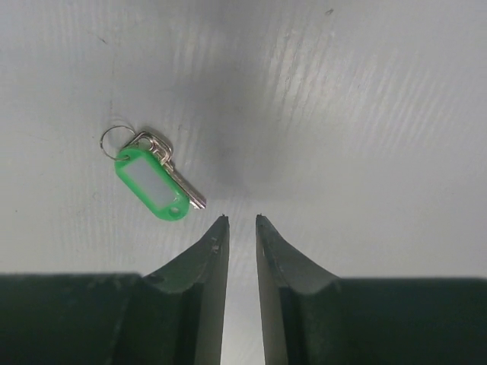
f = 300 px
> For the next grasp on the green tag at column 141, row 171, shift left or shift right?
Left.
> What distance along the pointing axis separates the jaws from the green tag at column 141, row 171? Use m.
0.024 m.
